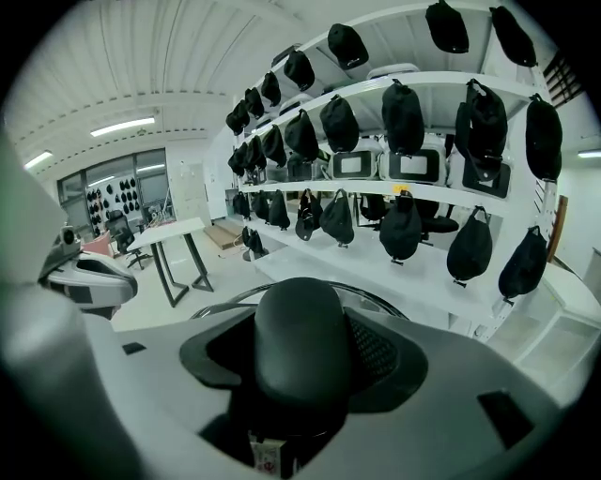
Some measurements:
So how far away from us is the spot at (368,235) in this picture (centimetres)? Depth: 96.1 cm.
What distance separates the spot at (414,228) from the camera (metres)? 0.388 m, roughly.
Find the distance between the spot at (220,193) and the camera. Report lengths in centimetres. Roughly 376.9 cm.
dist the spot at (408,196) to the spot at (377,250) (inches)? ~17.1 in
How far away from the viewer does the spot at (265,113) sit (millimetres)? Depth: 929 mm.
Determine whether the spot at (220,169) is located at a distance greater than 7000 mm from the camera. no
